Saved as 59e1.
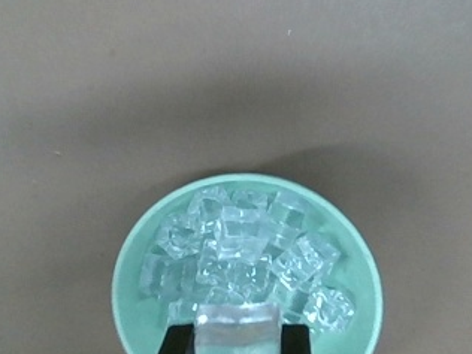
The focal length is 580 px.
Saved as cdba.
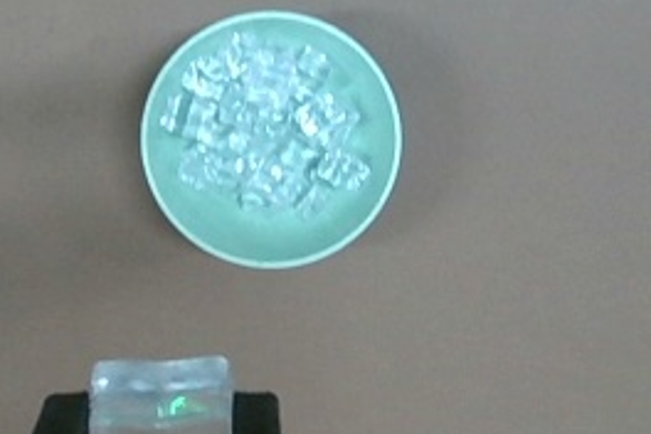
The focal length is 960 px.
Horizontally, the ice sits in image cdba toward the left.
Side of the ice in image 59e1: right.
